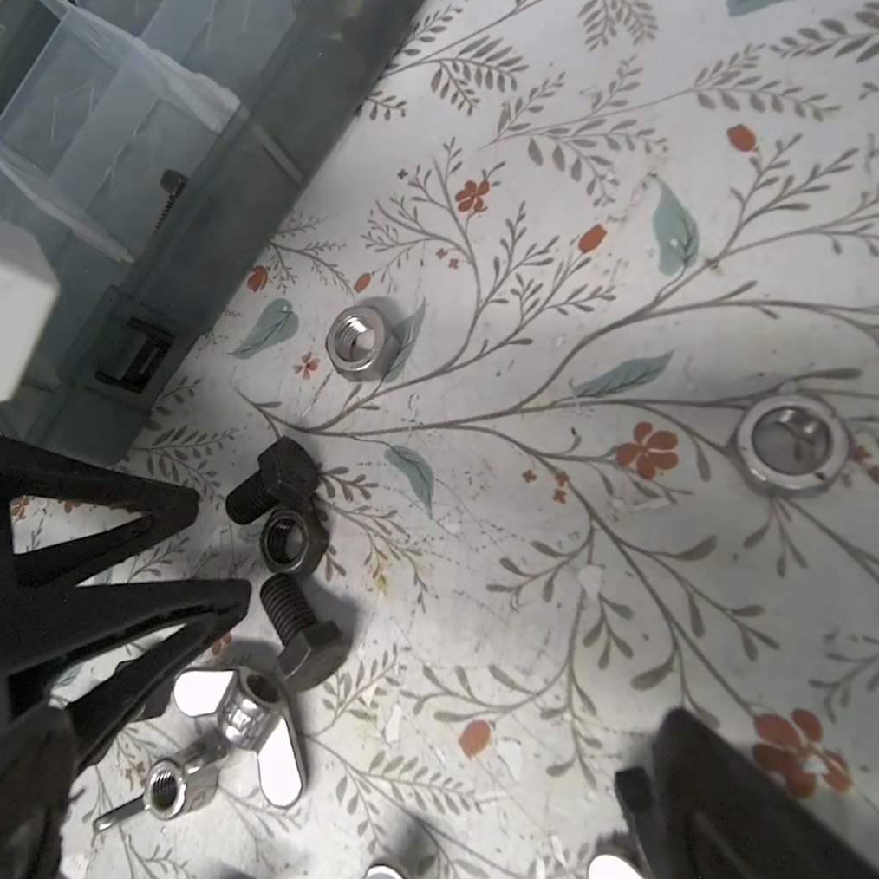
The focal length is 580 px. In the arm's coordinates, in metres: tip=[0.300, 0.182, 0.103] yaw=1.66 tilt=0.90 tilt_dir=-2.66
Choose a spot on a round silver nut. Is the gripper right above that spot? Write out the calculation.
Round silver nut: at (362, 346)
Going straight down, the gripper lands at: (494, 686)
Error right in the image ≈ -0.040 m
Error up in the image ≈ 0.110 m
Image right, in the arm's axes = (cos(yaw), sin(yaw)) = (cos(1.66), sin(1.66)) = (-0.089, 0.996)
Image up, in the arm's axes = (-sin(yaw), cos(yaw)) = (-0.996, -0.089)
Move = error right × image right + error up × image up = -0.040 × (-0.089, 0.996) + 0.110 × (-0.996, -0.089) = (-0.106, -0.050) m
Goal = tip + move = (0.300, 0.182) + (-0.106, -0.050) = (0.194, 0.132) m
Distance to move = √((-0.106)² + (-0.050)²) = 0.117 m
Lined up (within 0.02 m)? 0.117 ≥ 0.02, so no
